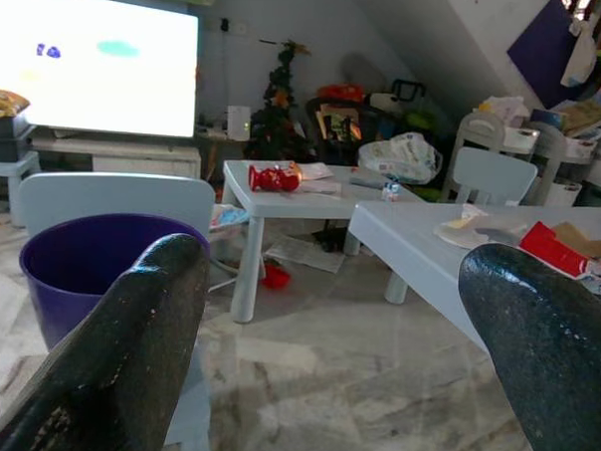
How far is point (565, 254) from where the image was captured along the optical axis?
47.8 centimetres

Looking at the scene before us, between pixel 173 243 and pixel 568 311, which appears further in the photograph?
pixel 173 243

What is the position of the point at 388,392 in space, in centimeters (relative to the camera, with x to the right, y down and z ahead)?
(27.0, 51.5, 123.5)

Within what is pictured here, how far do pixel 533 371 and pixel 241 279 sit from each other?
1347mm

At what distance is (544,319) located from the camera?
71 mm

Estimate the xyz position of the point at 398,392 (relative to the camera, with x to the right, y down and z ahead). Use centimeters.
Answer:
(30.2, 51.8, 124.1)

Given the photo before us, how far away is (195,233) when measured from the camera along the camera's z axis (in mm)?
796

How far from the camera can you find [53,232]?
0.710 metres

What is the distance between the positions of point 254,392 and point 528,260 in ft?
3.937

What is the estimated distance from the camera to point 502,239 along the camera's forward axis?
52.2cm

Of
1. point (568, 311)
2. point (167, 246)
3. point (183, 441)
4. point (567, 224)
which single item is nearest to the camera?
point (568, 311)

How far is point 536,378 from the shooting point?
7.3 centimetres

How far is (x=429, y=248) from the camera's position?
1.610 ft

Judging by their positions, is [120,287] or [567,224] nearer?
[120,287]

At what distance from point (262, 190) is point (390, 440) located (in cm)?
85.7

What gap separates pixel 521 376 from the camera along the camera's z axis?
7.7cm

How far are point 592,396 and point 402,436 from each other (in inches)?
47.15

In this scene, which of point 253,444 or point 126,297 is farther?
point 253,444

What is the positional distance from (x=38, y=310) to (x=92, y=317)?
659 millimetres

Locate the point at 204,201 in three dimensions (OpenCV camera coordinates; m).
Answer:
(-0.217, -0.053, 0.909)

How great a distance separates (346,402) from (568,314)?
1225 mm

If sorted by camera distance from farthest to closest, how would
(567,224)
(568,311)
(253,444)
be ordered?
(253,444), (567,224), (568,311)

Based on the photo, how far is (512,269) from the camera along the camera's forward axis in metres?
0.083
